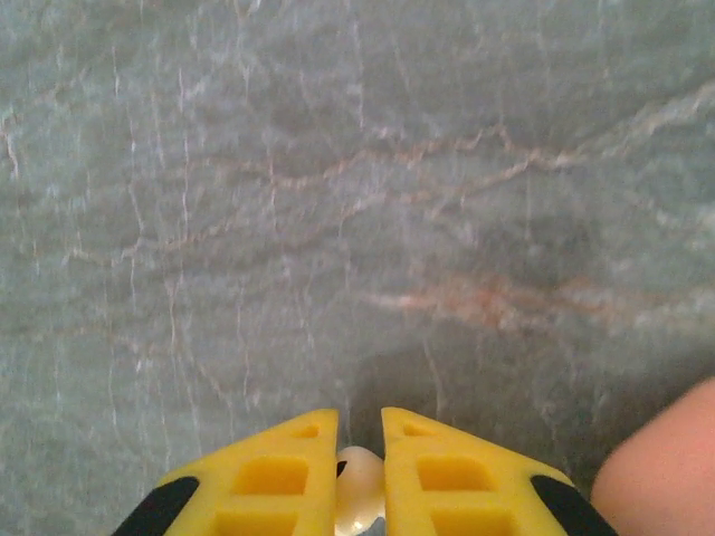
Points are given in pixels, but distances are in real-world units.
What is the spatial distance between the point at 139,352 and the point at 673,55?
0.144 meters

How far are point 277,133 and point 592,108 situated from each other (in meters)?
0.071

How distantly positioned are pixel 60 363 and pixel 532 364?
0.135 meters

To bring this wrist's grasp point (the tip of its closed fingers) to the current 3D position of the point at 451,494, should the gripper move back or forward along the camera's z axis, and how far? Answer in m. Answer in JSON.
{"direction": "back", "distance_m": 0.034}

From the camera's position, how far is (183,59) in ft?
0.390

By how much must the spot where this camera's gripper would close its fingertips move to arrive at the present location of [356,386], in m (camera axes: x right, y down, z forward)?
(-0.002, -0.007, 0.008)

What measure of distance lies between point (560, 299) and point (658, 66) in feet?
0.157

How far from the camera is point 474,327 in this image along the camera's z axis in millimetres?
93

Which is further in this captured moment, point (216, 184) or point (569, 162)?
point (216, 184)

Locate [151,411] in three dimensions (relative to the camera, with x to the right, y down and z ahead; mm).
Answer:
(-59, 41, 121)

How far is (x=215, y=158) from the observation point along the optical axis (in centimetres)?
11.5

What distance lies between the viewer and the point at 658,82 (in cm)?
8.2

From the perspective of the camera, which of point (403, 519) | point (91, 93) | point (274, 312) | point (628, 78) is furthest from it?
point (91, 93)

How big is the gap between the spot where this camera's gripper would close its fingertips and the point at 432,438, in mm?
22

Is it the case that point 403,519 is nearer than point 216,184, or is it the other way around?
point 403,519

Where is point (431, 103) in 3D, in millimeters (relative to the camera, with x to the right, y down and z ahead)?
(15, -36, 96)

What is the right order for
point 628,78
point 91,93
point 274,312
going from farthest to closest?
point 91,93 > point 274,312 > point 628,78

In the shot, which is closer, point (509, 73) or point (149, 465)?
point (509, 73)

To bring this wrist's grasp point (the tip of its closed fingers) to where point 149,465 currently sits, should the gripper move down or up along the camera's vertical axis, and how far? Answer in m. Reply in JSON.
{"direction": "down", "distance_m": 0.021}

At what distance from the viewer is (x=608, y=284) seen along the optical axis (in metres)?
0.084

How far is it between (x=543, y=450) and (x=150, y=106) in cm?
13.2

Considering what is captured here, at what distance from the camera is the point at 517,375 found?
0.090 m

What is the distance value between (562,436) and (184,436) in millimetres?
94

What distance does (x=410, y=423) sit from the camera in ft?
0.269

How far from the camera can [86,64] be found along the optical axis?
5.15 inches

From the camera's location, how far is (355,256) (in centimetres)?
10.2

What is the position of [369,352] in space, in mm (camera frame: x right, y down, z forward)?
(2, 20, 100)
